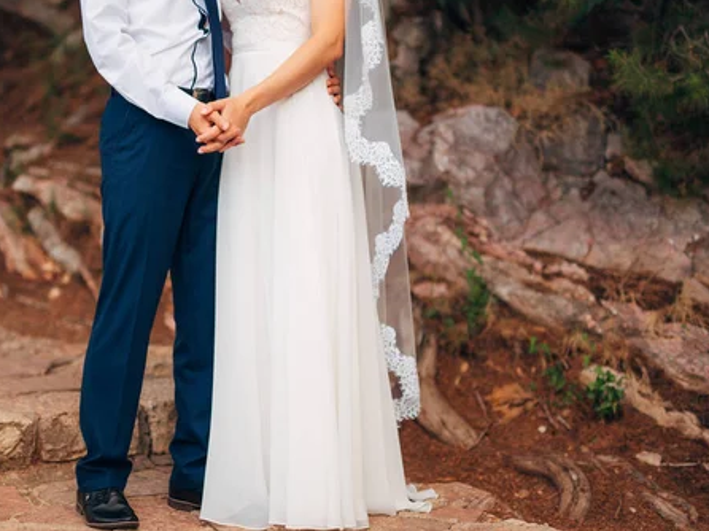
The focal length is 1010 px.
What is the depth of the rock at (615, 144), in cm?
527.7
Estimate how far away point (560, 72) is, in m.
5.578
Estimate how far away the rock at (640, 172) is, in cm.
514.8
